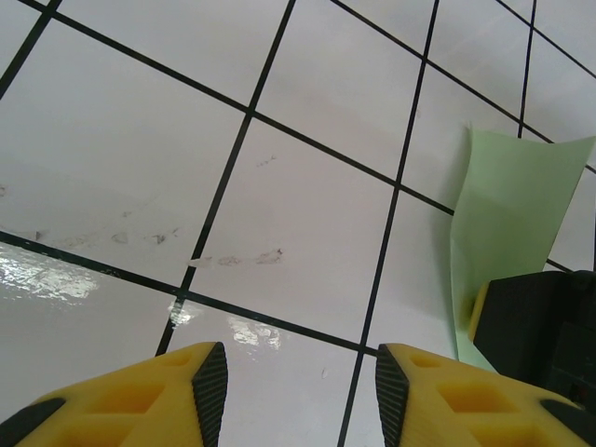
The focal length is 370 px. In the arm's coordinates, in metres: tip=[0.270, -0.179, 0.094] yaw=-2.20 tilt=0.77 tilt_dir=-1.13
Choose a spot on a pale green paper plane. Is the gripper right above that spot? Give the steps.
Pale green paper plane: pixel (512, 209)
Going straight down, the gripper lands at: (220, 332)
Gap right in the image ≈ 0.205 m
Gap up in the image ≈ 0.079 m
Image right, in the arm's axes = (cos(yaw), sin(yaw)) = (cos(-2.20), sin(-2.20)) = (-0.589, -0.808)
Image up, in the arm's axes = (-sin(yaw), cos(yaw)) = (0.808, -0.589)
Move = gap right × image right + gap up × image up = 0.205 × (-0.589, -0.808) + 0.079 × (0.808, -0.589) = (-0.057, -0.212) m
Target = tip + move = (0.270, -0.179) + (-0.057, -0.212) = (0.213, -0.391) m
Distance to move = √((-0.057)² + (-0.212)²) = 0.220 m
Lined up (within 0.02 m)? 0.220 ≥ 0.02, so no
